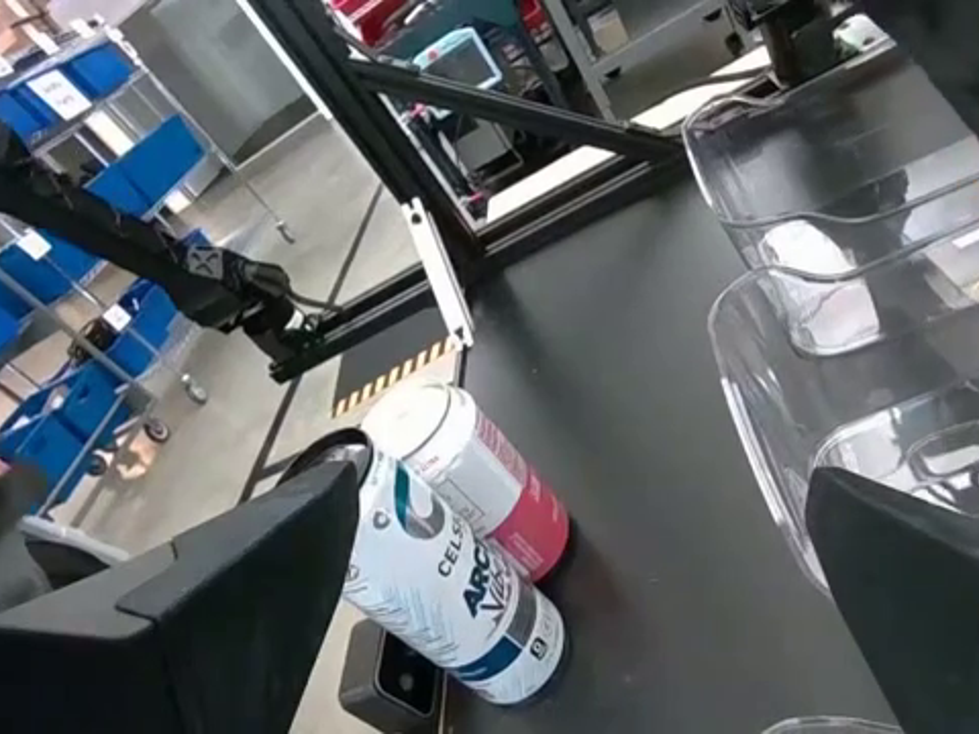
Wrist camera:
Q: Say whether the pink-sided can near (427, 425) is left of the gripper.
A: yes
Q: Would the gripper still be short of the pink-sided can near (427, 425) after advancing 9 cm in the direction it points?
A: yes
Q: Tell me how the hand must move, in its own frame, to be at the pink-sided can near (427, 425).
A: 5.5 cm left, 7.7 cm down and 18.5 cm forward
